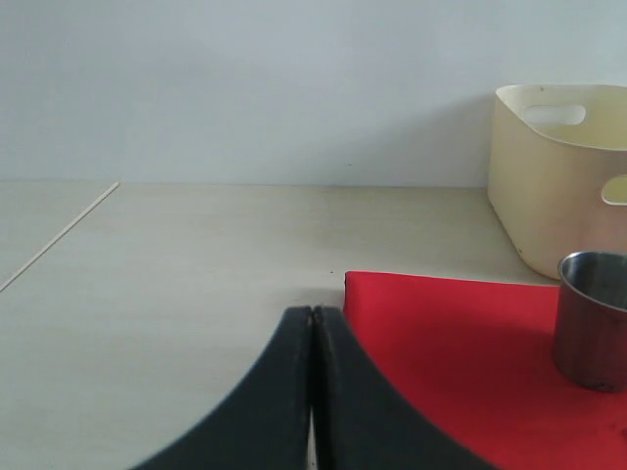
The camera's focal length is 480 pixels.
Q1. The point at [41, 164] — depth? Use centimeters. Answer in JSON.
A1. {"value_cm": 73.3}

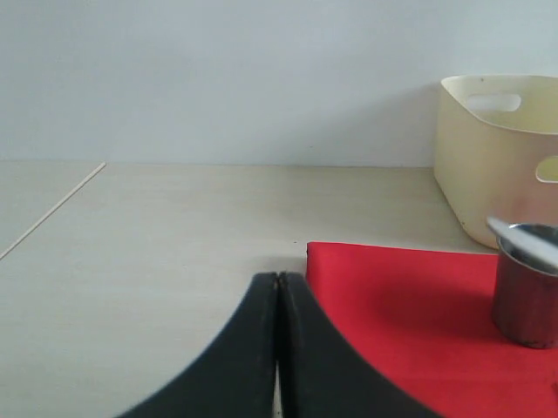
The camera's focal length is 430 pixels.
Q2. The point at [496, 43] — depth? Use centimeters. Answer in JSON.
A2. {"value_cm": 59.8}

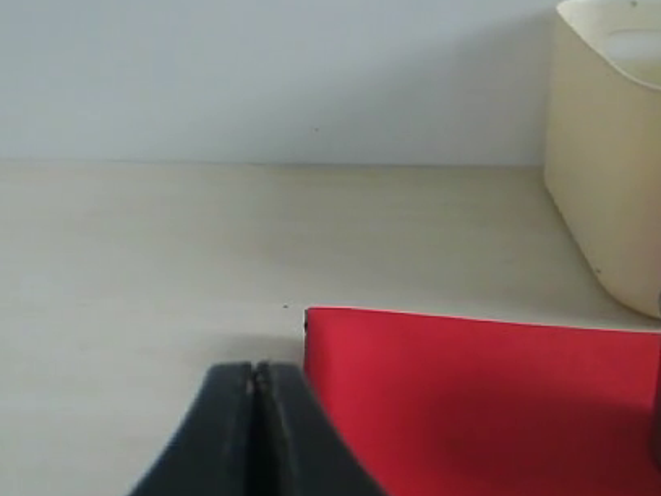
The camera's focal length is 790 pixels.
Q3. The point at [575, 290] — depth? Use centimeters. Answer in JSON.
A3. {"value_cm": 54.0}

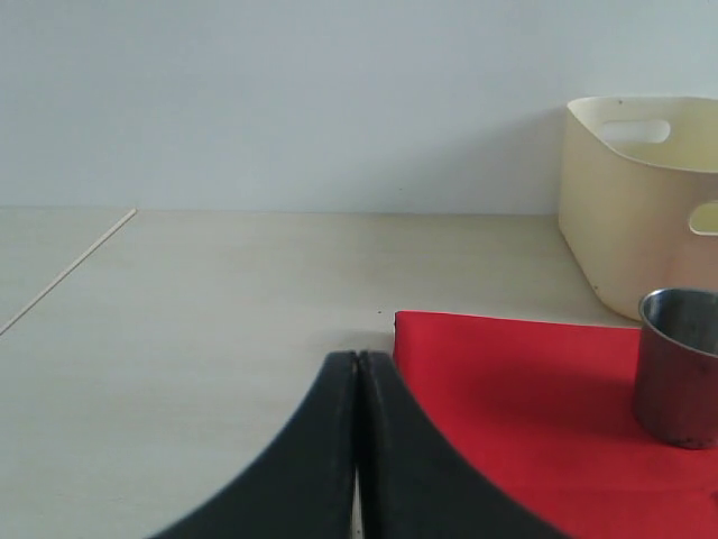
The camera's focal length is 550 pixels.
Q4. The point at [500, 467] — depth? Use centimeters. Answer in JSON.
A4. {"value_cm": 34.0}

